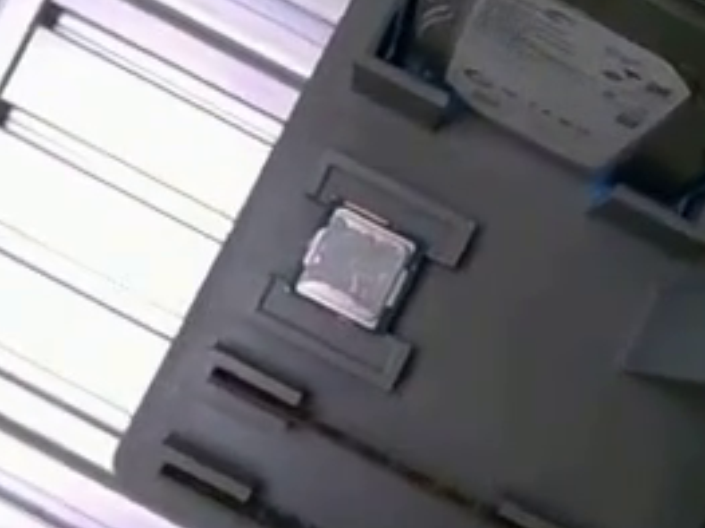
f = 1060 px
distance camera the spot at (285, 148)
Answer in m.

Depth: 0.372 m.

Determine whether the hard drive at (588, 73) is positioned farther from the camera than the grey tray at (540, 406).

nope

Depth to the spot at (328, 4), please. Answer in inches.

15.1 in.

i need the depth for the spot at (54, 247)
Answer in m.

Maybe 0.377 m.

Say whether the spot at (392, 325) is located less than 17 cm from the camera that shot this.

nope

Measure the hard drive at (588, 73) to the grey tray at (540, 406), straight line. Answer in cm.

That's roughly 12.9 cm.

